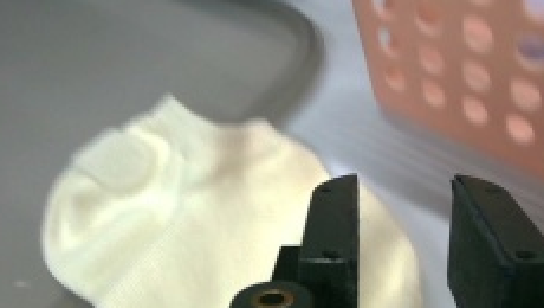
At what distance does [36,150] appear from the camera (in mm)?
226

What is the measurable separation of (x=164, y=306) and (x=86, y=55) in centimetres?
14.9

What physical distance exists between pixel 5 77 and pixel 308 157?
0.162 meters

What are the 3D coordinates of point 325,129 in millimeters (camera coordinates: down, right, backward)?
(-9, 21, -193)

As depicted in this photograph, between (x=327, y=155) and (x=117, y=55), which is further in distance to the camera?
(x=117, y=55)

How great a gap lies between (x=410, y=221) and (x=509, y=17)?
0.071 metres

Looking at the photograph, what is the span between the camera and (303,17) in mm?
228

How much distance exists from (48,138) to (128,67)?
0.045m

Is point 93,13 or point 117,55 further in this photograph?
point 93,13

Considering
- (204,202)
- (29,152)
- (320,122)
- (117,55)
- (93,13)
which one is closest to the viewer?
(204,202)

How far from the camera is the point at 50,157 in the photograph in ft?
0.727

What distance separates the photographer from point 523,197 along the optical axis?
0.152 meters

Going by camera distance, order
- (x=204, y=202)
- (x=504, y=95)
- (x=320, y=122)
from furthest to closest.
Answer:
(x=320, y=122) > (x=204, y=202) > (x=504, y=95)

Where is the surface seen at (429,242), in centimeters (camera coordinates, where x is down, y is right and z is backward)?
(2.8, 4.9, -15.3)

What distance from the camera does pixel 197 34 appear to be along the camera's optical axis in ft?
0.806

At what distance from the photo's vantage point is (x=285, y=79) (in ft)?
0.698

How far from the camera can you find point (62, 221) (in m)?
0.182

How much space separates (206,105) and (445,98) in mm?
99

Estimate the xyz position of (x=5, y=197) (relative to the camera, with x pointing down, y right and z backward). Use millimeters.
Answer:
(17, -100, -214)

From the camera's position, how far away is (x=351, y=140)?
0.611 feet

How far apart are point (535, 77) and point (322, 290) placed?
0.288 ft

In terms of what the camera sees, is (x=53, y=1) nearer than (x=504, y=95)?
No

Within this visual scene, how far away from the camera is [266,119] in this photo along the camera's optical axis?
199 millimetres
